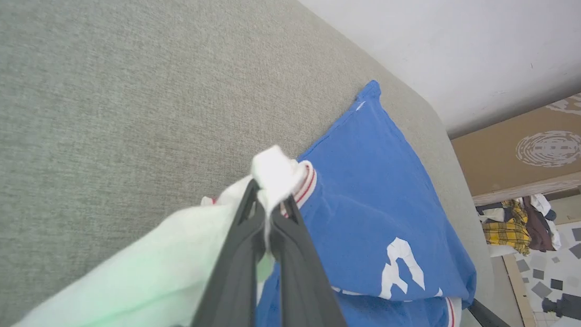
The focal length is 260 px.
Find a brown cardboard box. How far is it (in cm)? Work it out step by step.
Position in the image: (542, 151)
Endpoints: (532, 110), (560, 188)
Apparent size = sqrt((560 - 532)^2 + (188 - 110)^2) = 83 px
True size: about 29.3 cm
Depth = focal length * true size / apparent size = 260 * 29.3 / 83 = 91.8 cm
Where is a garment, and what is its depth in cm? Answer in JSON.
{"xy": [394, 255], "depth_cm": 21.7}
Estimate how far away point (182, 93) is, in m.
0.169
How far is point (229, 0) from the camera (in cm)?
24.7
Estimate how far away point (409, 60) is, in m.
0.703
